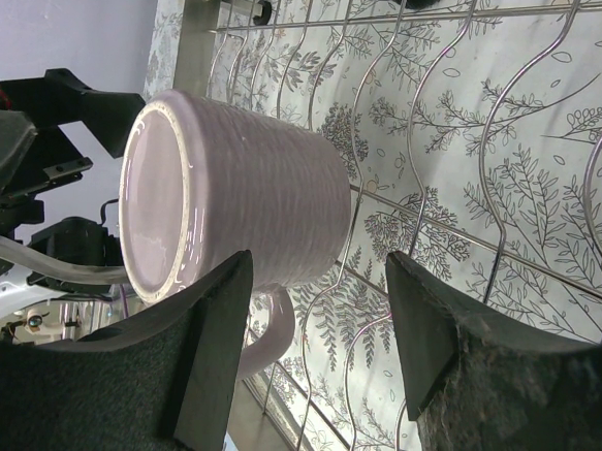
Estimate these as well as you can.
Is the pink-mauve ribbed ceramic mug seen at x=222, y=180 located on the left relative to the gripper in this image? Yes.
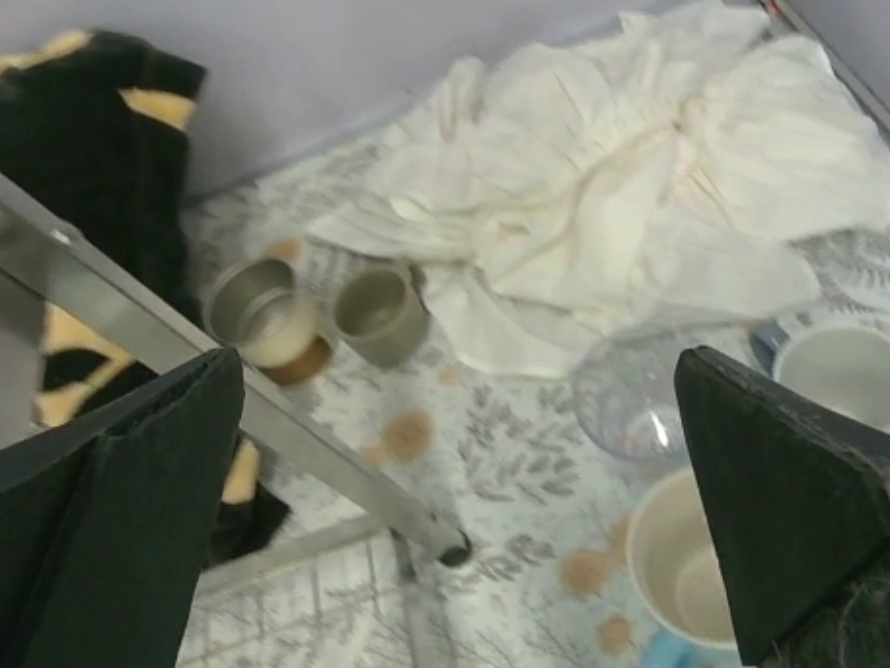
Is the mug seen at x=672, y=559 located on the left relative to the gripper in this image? No.
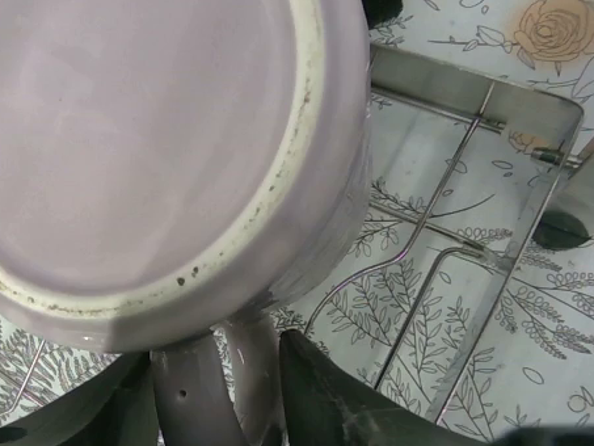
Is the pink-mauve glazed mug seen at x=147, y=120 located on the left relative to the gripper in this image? Yes.
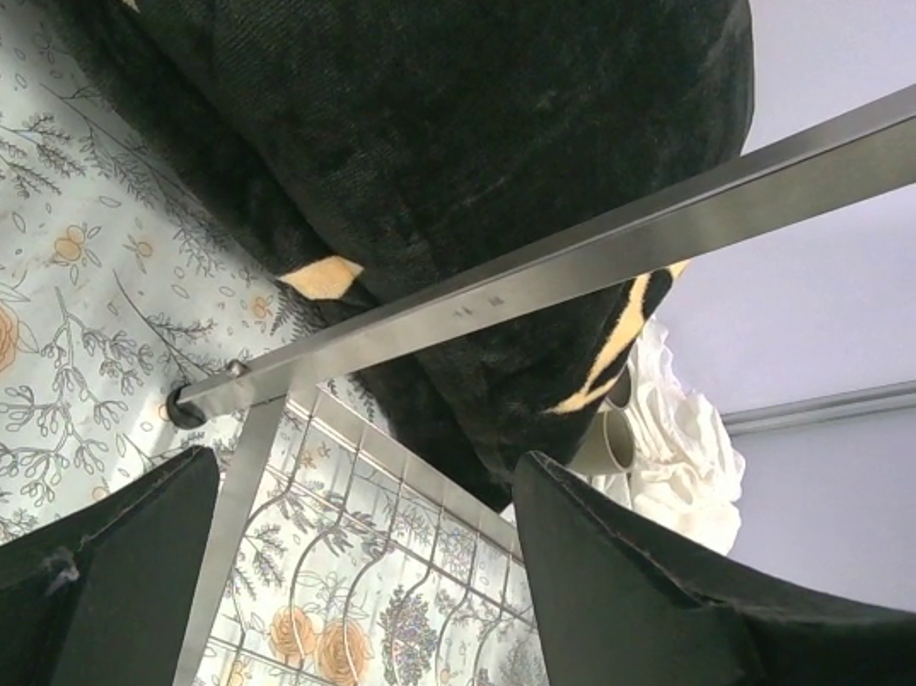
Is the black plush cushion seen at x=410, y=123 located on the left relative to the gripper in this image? No.
